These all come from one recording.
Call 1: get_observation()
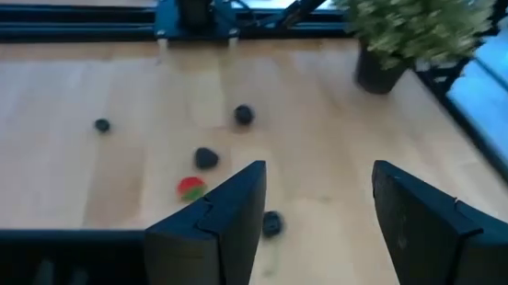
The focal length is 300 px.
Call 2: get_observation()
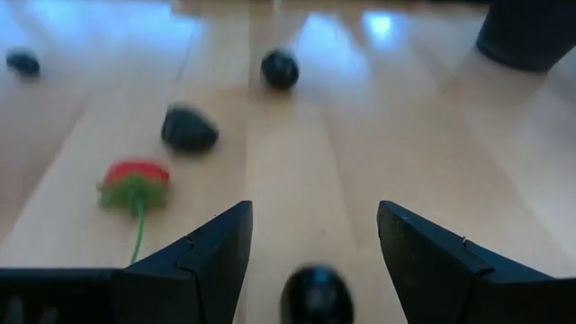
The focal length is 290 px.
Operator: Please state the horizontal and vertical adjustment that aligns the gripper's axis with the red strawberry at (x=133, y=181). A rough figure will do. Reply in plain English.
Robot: Needs 8 centimeters to the left and 1 centimeter up to point at the red strawberry at (x=133, y=181).
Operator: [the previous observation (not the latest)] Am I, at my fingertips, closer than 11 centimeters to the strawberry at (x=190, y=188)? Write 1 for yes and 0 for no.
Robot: 0
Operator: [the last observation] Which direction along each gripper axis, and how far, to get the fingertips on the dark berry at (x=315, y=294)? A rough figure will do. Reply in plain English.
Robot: Should be 0 centimeters to the left, 2 centimeters down and 2 centimeters back.
